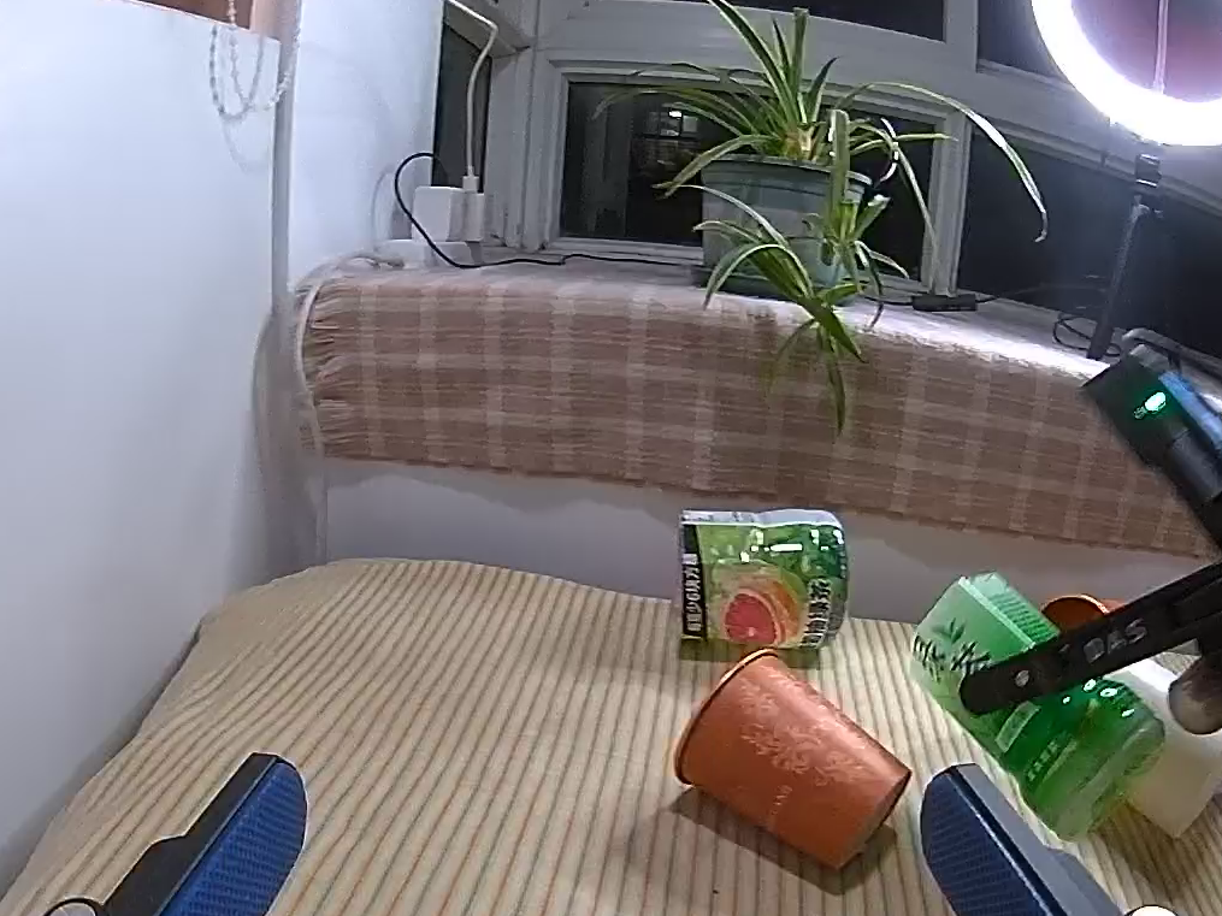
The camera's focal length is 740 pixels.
Question: If the small orange cup at pixel (768, 748) were put where the potted plant at pixel (781, 145) is and the potted plant at pixel (781, 145) where the small orange cup at pixel (768, 748) is, would the potted plant at pixel (781, 145) be moving away from the camera?
Answer: No

Question: In 'the potted plant at pixel (781, 145) is ___ the camera than the small orange cup at pixel (768, 748)', which phrase, closer to or farther from, would make the sentence right?
Answer: Farther from

